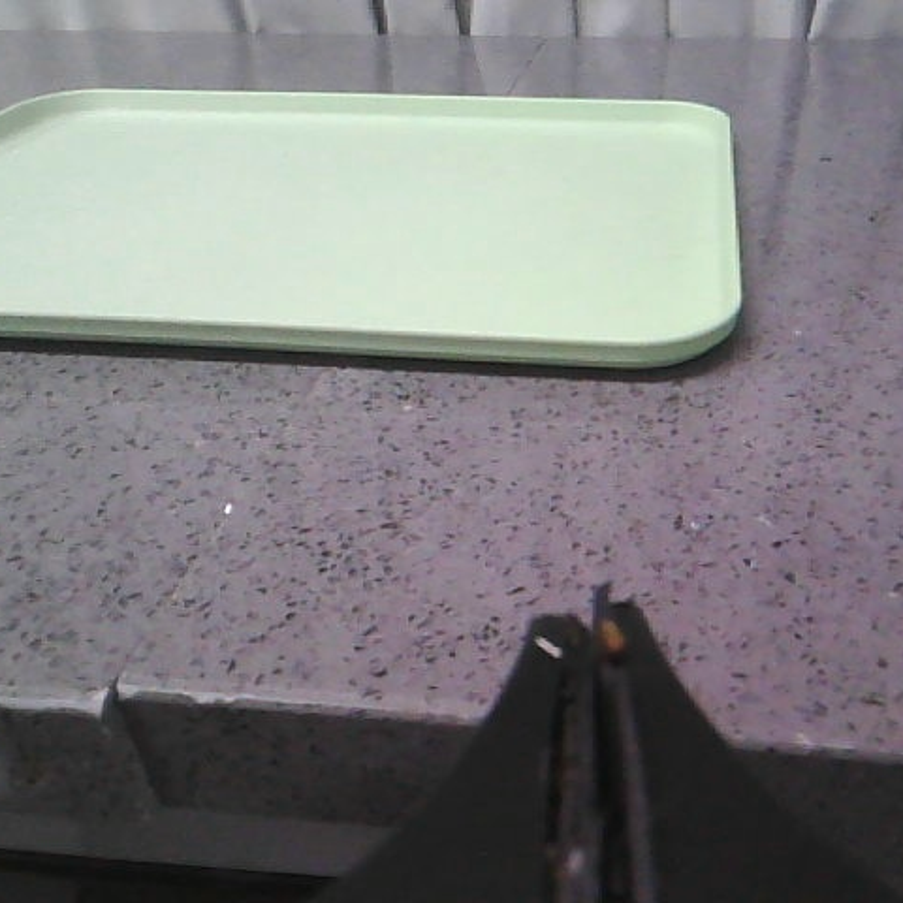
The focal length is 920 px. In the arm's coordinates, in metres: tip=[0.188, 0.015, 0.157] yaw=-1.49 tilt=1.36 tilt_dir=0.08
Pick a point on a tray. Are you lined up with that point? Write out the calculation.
Tray: at (354, 215)
Where the gripper would land if lowered straight down: below the picture
Error right in the picture ≈ -0.095 m
Error up in the picture ≈ 0.292 m
Picture right, in the arm's axes = (cos(yaw), sin(yaw)) = (cos(-1.49), sin(-1.49)) = (0.081, -0.997)
Picture up, in the arm's axes = (-sin(yaw), cos(yaw)) = (0.997, 0.081)
Move = error right · picture right + error up · picture up = -0.095 · (0.081, -0.997) + 0.292 · (0.997, 0.081) = (0.283, 0.118) m
Goal = tip + move = (0.188, 0.015) + (0.283, 0.118) = (0.471, 0.133) m
Length of the move = √(0.283² + 0.118²) = 0.307 m
Lined up (within 0.02 m)? 0.307 ≥ 0.02, so no
